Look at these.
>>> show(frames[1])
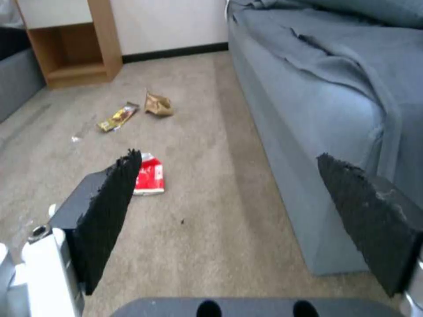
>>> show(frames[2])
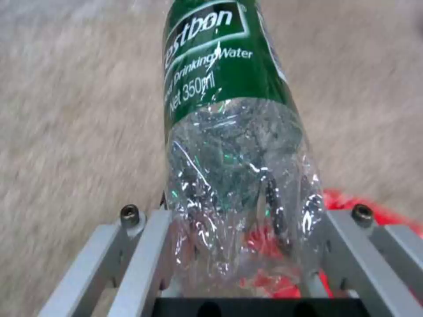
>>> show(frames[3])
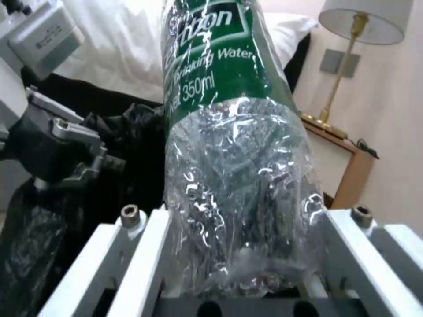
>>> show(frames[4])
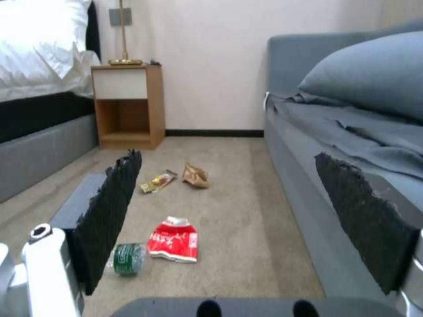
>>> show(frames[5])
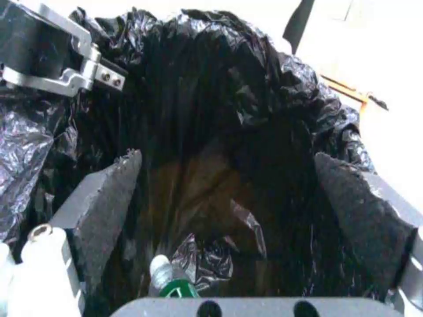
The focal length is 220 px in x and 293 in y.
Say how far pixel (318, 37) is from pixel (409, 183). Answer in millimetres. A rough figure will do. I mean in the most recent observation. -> 698 mm.
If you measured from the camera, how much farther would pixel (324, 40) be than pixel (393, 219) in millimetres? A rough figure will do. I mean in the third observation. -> 280 mm.
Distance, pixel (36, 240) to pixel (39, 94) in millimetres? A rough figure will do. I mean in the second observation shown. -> 100 mm.
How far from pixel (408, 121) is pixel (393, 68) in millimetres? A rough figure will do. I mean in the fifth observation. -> 191 mm.
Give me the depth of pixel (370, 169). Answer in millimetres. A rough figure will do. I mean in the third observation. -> 971 mm.
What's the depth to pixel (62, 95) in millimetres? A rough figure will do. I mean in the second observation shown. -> 183 mm.
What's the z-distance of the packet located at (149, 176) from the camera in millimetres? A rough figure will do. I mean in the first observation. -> 670 mm.
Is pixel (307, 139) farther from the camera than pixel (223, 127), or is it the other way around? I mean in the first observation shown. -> Pixel (223, 127).
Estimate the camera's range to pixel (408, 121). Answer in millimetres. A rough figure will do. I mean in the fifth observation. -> 912 mm.
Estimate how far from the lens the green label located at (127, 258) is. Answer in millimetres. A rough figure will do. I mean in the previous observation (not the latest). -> 572 mm.
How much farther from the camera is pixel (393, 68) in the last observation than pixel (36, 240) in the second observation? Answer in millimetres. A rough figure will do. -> 823 mm.
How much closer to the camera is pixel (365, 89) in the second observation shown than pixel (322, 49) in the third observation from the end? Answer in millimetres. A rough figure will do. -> 970 mm.
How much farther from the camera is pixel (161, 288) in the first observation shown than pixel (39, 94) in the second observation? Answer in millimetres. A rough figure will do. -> 280 mm.
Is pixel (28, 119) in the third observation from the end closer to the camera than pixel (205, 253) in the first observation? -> Yes.
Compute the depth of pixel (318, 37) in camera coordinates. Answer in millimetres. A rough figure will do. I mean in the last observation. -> 1196 mm.
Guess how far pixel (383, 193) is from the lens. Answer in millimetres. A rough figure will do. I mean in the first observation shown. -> 84 mm.
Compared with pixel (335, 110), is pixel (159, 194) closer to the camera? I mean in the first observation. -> No.
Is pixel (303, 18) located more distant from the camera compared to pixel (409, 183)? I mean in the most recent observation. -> Yes.
